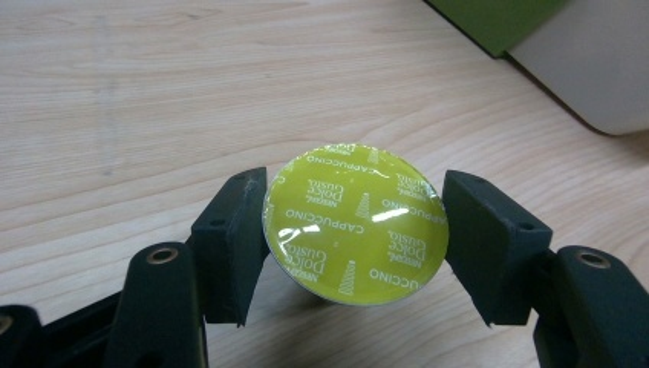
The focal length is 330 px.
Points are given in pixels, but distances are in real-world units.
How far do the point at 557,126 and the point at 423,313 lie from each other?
162 mm

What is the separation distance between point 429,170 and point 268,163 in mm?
85

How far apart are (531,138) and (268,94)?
163mm

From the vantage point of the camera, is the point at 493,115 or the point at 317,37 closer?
the point at 493,115

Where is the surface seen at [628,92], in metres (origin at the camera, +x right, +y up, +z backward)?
(0.172, 0.052, -0.187)

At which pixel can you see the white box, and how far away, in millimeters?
(590, 77), 203 millimeters

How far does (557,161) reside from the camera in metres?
0.192

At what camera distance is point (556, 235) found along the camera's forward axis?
0.526ft

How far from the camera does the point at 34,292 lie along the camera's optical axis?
123mm

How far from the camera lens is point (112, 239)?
0.452 feet

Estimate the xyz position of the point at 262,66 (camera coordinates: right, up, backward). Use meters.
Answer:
(-0.041, 0.078, -0.219)

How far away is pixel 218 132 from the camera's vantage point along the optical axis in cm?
17.9

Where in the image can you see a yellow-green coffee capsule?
(354, 224)

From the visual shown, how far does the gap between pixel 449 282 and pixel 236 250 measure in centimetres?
10.3

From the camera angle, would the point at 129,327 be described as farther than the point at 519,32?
No

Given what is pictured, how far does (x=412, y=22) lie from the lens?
0.276 m

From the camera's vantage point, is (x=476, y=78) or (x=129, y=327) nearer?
(x=129, y=327)

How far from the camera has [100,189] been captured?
0.495 ft

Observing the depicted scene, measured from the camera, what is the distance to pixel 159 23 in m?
0.238
